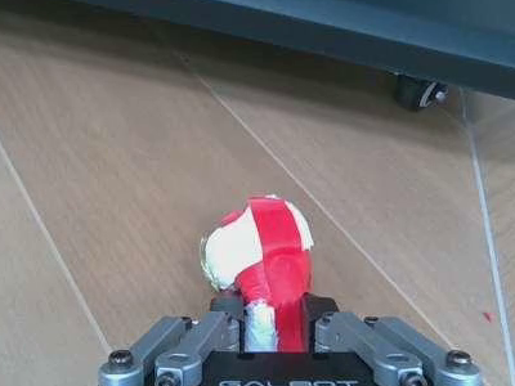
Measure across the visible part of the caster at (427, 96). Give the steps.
Physical size ≈ 3.5 cm
Endpoints: (396, 91), (445, 100)
Size in pixels = √((445 − 396)² + (100 − 91)²) = 50 px
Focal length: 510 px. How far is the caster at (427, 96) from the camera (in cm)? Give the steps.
Distance from the camera = focal length × physical size / size in pixels = 510 × 3.5 / 50 = 35.7 cm
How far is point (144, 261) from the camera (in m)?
0.26
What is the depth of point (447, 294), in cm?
27.1
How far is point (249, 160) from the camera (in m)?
0.32
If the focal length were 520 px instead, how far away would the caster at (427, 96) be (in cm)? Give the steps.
Distance from the camera = focal length × physical size / size in pixels = 520 × 3.5 / 50 = 36.4 cm
